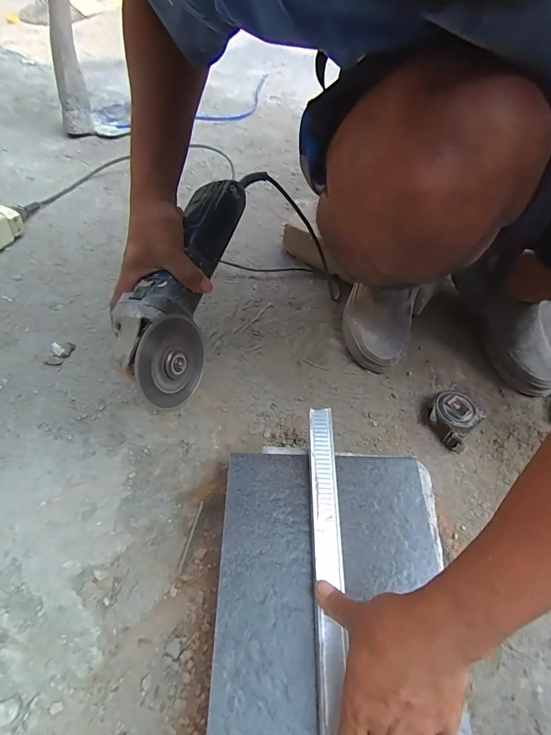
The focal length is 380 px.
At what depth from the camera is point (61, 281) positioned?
0.676m

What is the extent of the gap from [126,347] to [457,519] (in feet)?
1.494

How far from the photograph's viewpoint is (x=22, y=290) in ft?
2.117

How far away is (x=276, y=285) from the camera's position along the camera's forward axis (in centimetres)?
72.8

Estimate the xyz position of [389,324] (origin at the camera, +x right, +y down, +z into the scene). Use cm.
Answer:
(18.3, -6.9, 61.3)

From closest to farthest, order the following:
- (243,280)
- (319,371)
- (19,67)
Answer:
1. (319,371)
2. (243,280)
3. (19,67)

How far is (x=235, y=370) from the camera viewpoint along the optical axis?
0.596m

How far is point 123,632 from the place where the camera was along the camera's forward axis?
0.399m

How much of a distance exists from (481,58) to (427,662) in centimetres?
35.9

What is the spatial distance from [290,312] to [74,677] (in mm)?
561

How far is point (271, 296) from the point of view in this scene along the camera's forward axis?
0.711 meters

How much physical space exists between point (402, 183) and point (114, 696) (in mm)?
510

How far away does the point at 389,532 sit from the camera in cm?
39.9

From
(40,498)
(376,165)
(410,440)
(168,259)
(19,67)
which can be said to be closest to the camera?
(376,165)

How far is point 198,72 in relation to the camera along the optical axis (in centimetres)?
40.7

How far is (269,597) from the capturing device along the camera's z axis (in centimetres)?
36.1

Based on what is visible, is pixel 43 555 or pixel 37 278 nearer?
pixel 43 555

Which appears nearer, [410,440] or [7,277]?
[410,440]

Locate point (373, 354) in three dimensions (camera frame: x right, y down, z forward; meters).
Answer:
(0.156, -0.020, 0.607)

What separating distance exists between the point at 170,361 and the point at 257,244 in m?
0.501

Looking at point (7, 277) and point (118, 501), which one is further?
point (7, 277)

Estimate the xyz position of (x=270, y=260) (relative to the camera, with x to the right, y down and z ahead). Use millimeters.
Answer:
(-10, -222, 787)

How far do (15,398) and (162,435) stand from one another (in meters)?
0.216
